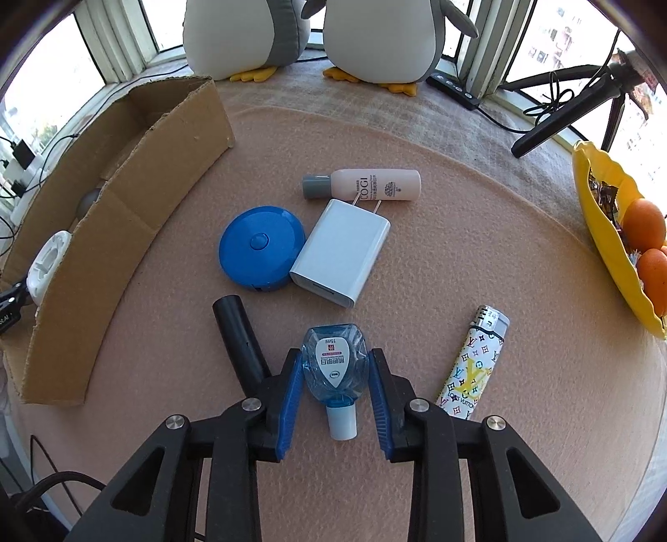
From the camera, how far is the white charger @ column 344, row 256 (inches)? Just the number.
4.8

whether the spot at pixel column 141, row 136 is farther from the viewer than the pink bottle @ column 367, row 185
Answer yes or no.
Yes

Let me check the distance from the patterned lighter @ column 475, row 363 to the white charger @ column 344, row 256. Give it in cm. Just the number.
8.8

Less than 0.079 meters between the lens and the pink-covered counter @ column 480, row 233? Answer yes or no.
No

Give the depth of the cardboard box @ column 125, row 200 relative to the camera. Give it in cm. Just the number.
10.6

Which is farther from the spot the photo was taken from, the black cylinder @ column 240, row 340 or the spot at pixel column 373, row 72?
spot at pixel column 373, row 72

